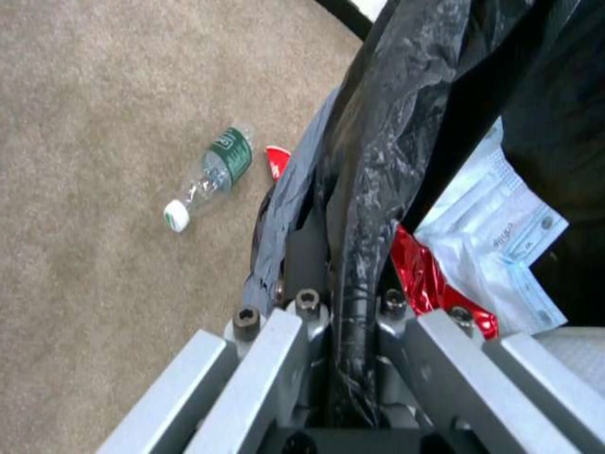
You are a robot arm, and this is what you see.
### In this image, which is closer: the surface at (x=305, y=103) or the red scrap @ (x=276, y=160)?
The red scrap @ (x=276, y=160) sits closer.

